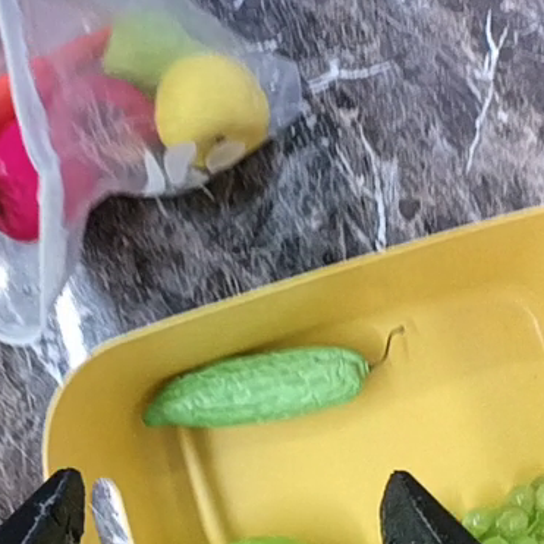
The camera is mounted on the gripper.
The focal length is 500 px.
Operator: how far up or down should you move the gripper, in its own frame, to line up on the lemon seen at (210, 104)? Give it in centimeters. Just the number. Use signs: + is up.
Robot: 3.7
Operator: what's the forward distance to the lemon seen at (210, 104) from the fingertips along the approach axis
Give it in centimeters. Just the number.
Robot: 23.5
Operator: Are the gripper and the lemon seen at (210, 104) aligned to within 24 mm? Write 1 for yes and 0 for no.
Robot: 0
